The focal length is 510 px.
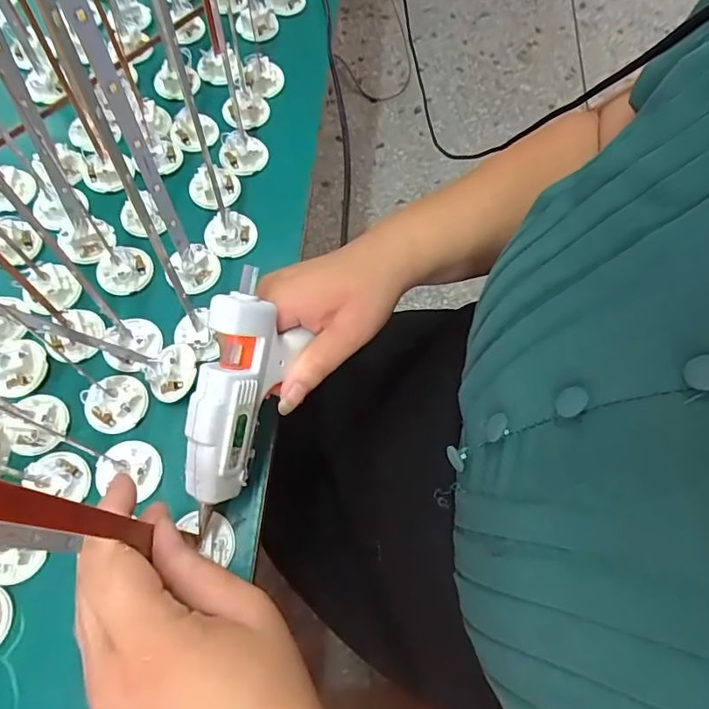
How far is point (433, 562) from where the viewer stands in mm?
656

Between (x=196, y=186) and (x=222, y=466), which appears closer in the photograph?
(x=222, y=466)

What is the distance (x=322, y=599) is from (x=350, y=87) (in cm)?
124.8

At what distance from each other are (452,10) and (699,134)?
1.691 metres

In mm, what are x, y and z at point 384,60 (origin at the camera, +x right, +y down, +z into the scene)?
(85, -847, 1488)

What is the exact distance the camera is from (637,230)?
0.637ft

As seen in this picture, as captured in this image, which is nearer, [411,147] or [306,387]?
[306,387]

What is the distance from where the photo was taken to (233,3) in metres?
0.477

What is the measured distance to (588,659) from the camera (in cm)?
15.1

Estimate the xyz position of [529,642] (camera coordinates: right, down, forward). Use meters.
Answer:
(0.057, 0.094, 0.166)

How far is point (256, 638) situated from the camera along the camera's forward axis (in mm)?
196

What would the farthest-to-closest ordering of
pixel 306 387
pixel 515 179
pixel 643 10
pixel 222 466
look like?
pixel 643 10
pixel 515 179
pixel 306 387
pixel 222 466

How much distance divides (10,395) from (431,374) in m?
0.495

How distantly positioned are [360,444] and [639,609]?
56.2 cm

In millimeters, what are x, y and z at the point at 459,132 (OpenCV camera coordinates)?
(288, -612, 1423)

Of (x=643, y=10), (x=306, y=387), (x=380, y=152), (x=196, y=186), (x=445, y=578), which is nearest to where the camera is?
(x=306, y=387)

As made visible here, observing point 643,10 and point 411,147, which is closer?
point 411,147

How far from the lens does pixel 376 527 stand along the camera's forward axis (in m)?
0.677

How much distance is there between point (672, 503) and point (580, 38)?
179.2 cm

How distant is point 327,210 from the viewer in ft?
4.177

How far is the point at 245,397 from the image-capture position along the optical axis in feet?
0.872

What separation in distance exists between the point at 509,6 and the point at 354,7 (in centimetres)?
48.9

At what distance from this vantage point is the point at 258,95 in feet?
1.455
